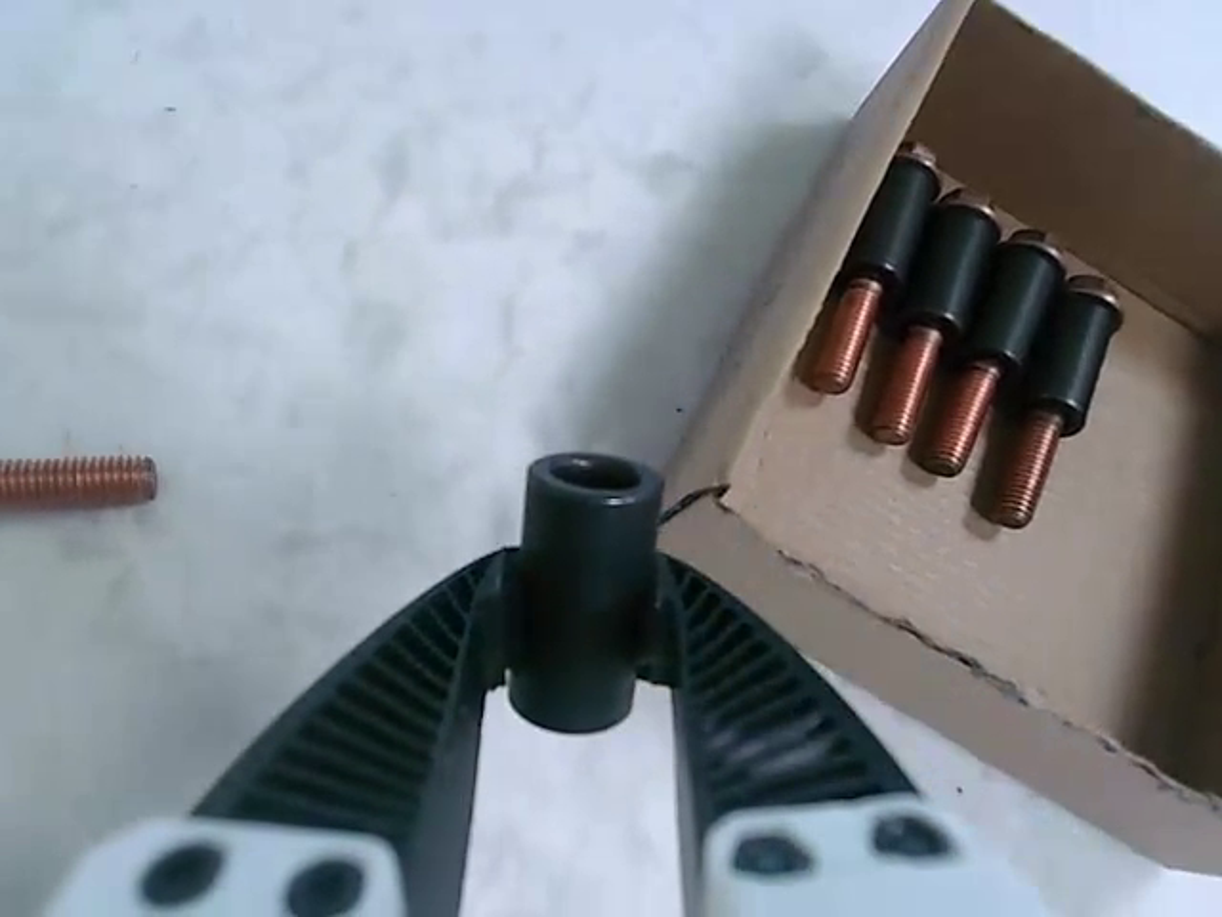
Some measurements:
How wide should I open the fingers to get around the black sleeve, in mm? 21 mm.
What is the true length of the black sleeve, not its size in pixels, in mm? 42 mm.
